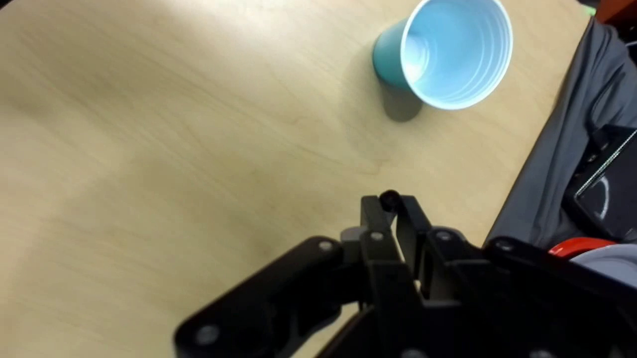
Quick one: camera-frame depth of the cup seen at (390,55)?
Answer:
34.6 cm.
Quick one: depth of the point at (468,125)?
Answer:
45.3 cm.
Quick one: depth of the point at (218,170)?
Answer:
39.5 cm.
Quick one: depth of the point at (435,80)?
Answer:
35.5 cm.
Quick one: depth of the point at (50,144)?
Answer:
35.0 cm.
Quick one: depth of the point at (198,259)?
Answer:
41.5 cm.
